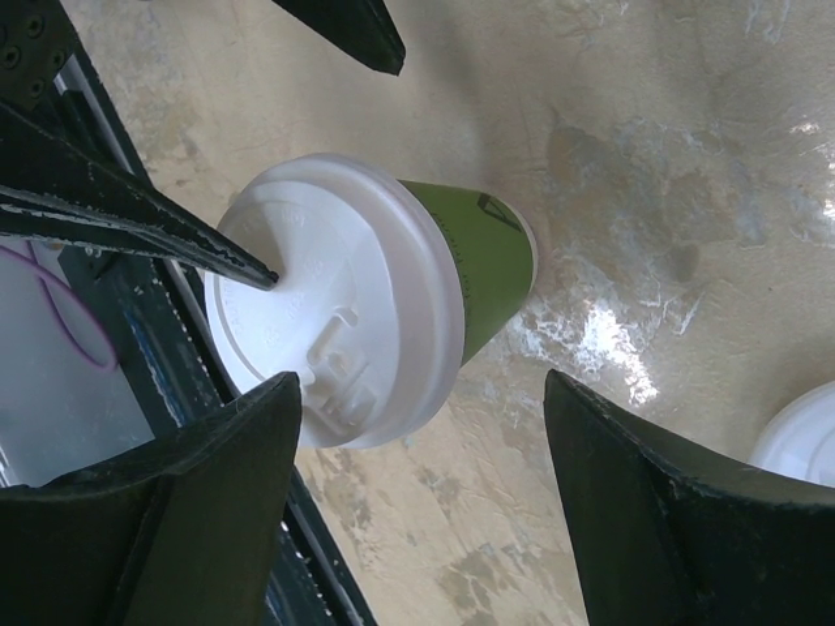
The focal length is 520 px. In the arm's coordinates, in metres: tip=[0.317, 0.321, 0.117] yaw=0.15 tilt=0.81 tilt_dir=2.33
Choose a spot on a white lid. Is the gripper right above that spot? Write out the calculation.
White lid: at (360, 316)
Spot straight below the gripper: (422, 382)
Error right in the picture ≈ -0.009 m
Error up in the picture ≈ 0.022 m
Picture right, in the arm's axes = (cos(yaw), sin(yaw)) = (cos(0.15), sin(0.15)) = (0.989, 0.149)
Picture up, in the arm's axes = (-sin(yaw), cos(yaw)) = (-0.149, 0.989)
Move = error right * picture right + error up * picture up = -0.009 * (0.989, 0.149) + 0.022 * (-0.149, 0.989) = (-0.012, 0.020) m
New position = tip + move = (0.317, 0.321) + (-0.012, 0.020) = (0.305, 0.341) m
Distance to move = sqrt((-0.012)^2 + 0.020^2) = 0.023 m
Lined up (within 0.02 m)? 0.023 >= 0.02, so no
